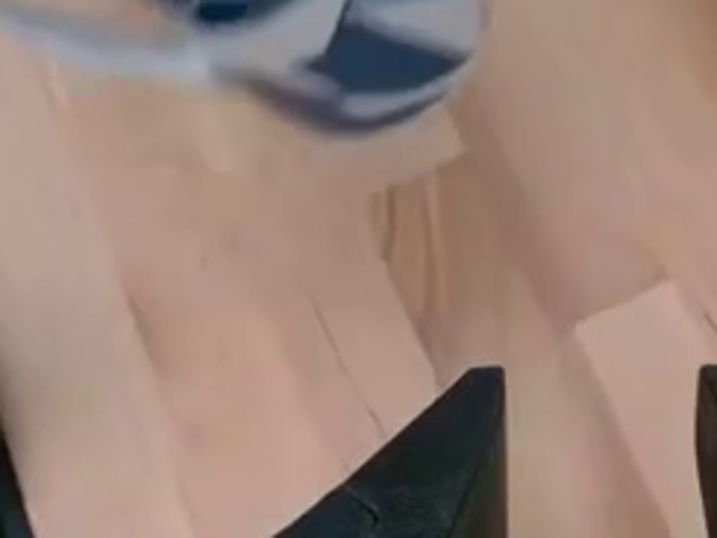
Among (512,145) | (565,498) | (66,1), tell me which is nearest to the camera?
(565,498)

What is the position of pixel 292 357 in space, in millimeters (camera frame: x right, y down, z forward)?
(-22, 32, 361)

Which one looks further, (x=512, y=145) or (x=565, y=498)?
(x=512, y=145)

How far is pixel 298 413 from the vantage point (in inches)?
13.97

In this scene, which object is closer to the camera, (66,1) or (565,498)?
(565,498)

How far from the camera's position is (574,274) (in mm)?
348

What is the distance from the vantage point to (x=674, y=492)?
32.1 centimetres

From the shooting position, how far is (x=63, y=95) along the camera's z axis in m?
0.41

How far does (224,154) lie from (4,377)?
0.380 ft

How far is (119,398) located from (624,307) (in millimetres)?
188

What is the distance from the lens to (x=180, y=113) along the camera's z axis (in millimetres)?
397

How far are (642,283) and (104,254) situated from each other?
20.5 centimetres

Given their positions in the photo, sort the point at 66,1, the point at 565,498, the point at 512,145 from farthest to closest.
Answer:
1. the point at 66,1
2. the point at 512,145
3. the point at 565,498

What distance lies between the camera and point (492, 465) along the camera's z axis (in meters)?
0.08

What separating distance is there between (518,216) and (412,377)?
0.238ft

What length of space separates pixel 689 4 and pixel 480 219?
0.12 metres

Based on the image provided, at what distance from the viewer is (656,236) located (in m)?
0.34

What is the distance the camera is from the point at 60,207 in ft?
1.30

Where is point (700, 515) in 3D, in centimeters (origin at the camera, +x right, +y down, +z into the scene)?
(11.9, 8.6, 31.7)

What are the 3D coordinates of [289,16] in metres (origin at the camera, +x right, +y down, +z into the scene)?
(-0.012, -0.046, 0.178)

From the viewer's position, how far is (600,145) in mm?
359

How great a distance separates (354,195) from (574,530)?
149 millimetres
